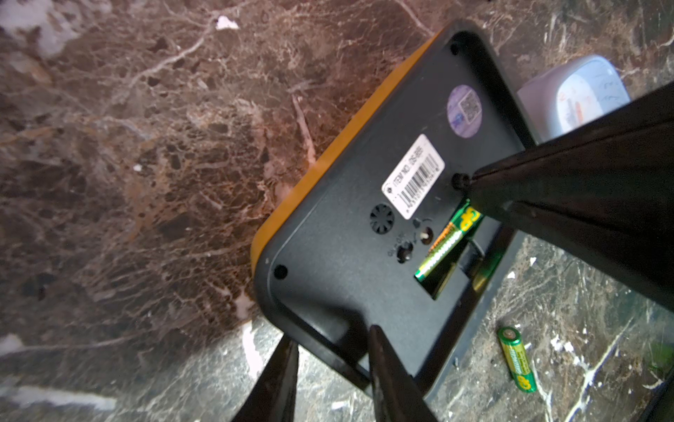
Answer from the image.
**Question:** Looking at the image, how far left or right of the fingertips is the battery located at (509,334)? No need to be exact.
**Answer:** right by 13 centimeters

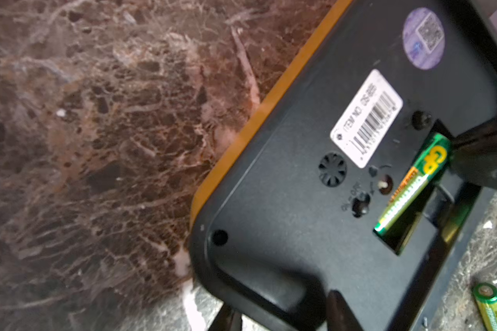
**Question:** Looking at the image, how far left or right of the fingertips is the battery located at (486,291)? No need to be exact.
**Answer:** right by 13 centimeters

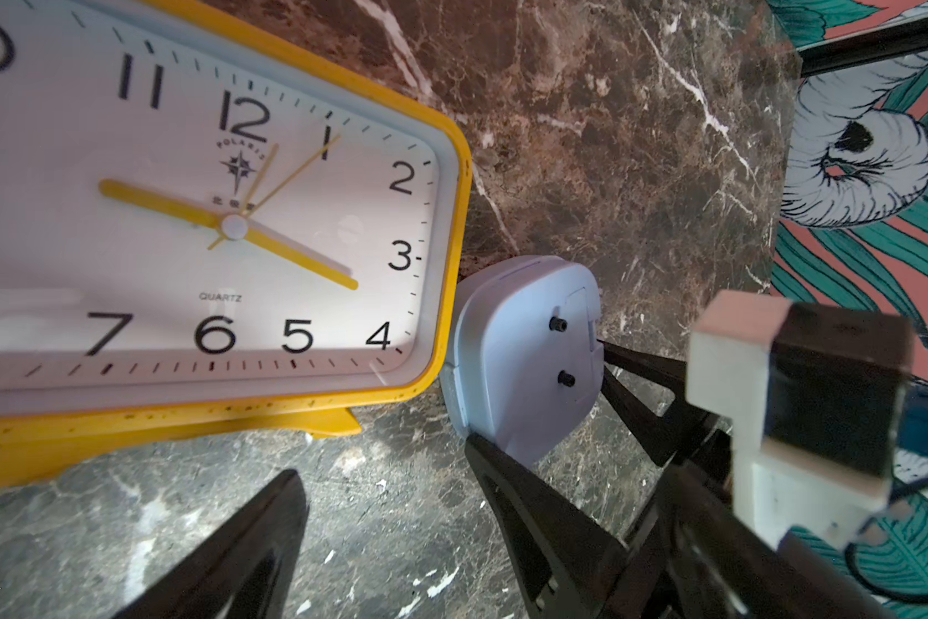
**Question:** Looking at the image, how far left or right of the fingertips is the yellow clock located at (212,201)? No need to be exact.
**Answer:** left by 7 centimeters

